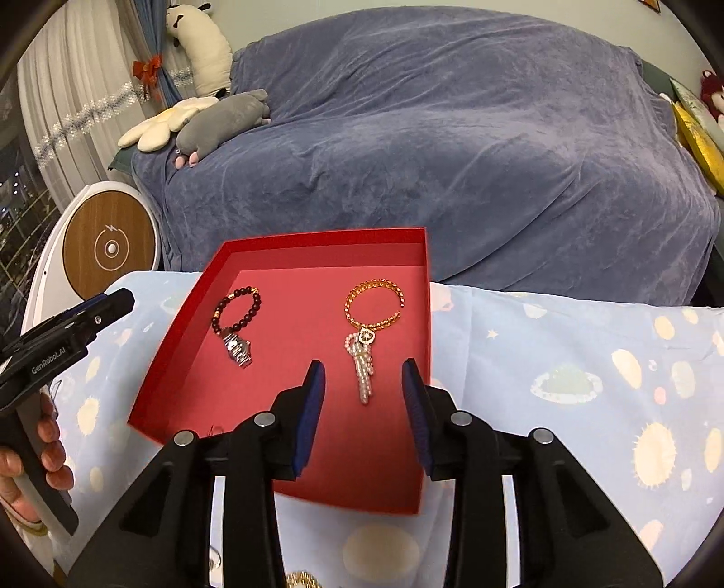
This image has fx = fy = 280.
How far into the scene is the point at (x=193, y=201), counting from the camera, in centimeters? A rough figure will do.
83 centimeters.
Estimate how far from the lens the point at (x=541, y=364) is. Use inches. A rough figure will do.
7 inches.
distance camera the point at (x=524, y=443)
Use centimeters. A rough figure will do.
7 centimeters.
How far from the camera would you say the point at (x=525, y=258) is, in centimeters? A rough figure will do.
61 centimeters.
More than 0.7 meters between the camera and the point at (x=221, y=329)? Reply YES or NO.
NO.
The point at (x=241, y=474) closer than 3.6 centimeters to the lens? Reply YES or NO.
NO.
